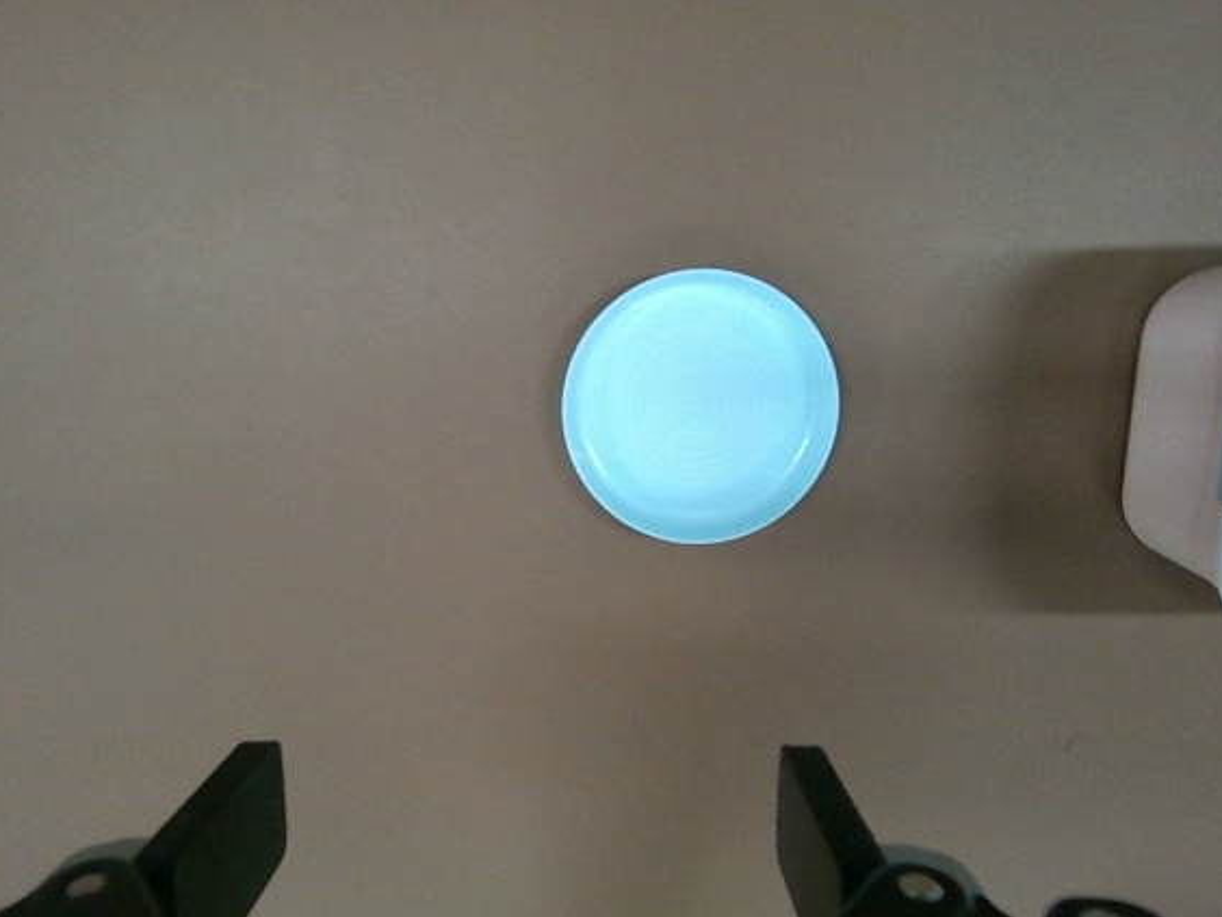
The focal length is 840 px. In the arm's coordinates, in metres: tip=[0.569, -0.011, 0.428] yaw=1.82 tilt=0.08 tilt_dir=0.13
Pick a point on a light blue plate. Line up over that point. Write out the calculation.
Light blue plate: at (703, 391)
Where the gripper would land: (574, 466)
Error right in the picture ≈ 0.089 m
Error up in the picture ≈ 0.049 m
Picture right, in the arm's axes = (cos(yaw), sin(yaw)) = (cos(1.82), sin(1.82)) = (-0.247, 0.969)
Picture up, in the arm's axes = (-sin(yaw), cos(yaw)) = (-0.969, -0.247)
Move = error right × picture right + error up × picture up = 0.089 × (-0.247, 0.969) + 0.049 × (-0.969, -0.247) = (-0.069, 0.074) m
Goal = tip + move = (0.569, -0.011) + (-0.069, 0.074) = (0.500, 0.063) m
Distance to move = √((-0.069)² + 0.074²) = 0.101 m
Already lined up (within 0.02 m)? 0.101 ≥ 0.02, so no
